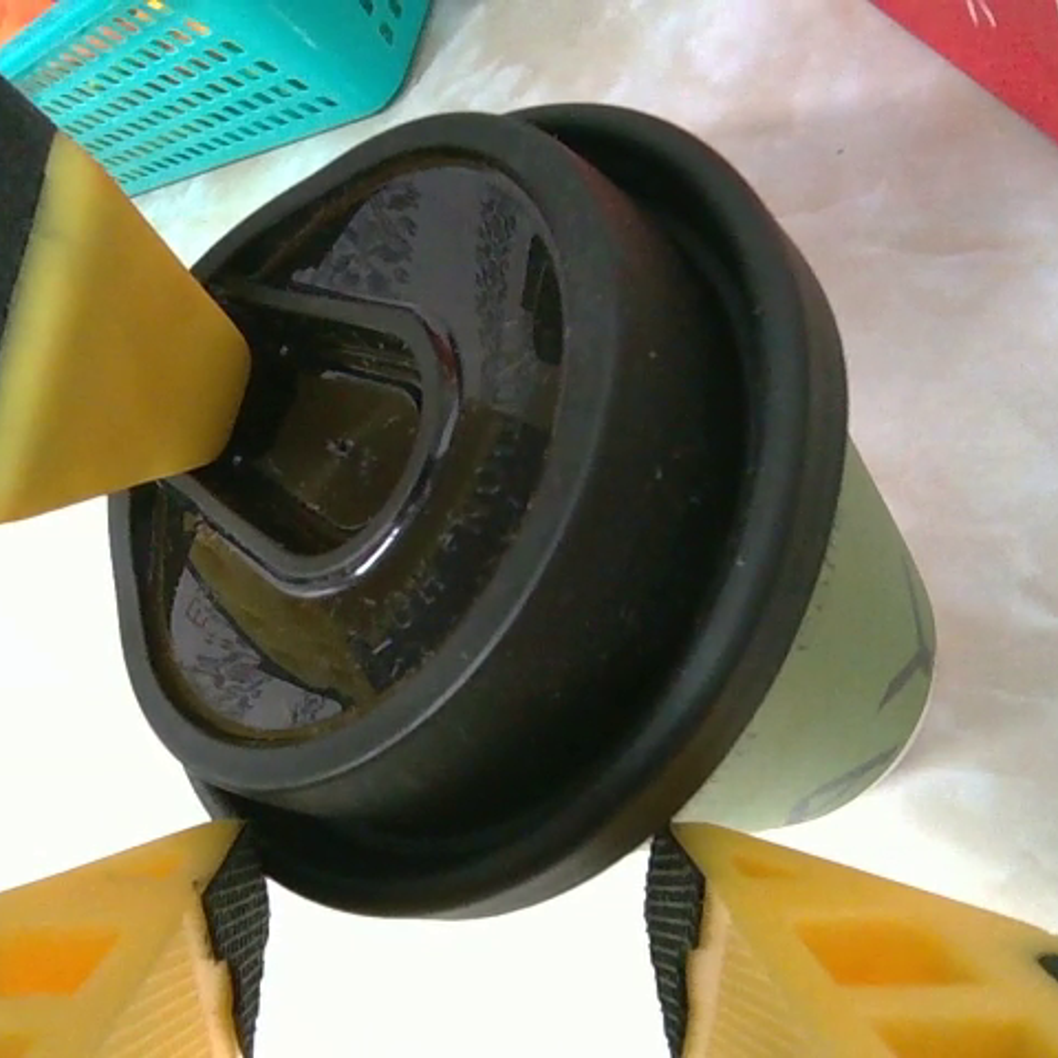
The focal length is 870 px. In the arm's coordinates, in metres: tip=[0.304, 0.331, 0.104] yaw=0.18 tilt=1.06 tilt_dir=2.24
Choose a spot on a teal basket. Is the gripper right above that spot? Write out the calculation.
Teal basket: pixel (175, 89)
Spot straight below the gripper: (462, 866)
Offset right in the image ≈ -0.164 m
Offset up in the image ≈ 0.285 m
Image right, in the arm's axes = (cos(yaw), sin(yaw)) = (cos(0.18), sin(0.18)) = (0.984, 0.179)
Image up, in the arm's axes = (-sin(yaw), cos(yaw)) = (-0.179, 0.984)
Move = offset right * image right + offset up * image up = -0.164 * (0.984, 0.179) + 0.285 * (-0.179, 0.984) = (-0.212, 0.251) m
Goal = tip + move = (0.304, 0.331) + (-0.212, 0.251) = (0.092, 0.582) m
Length of the move = sqrt((-0.212)^2 + 0.251^2) = 0.329 m
Lined up (within 0.02 m)? 0.329 >= 0.02, so no
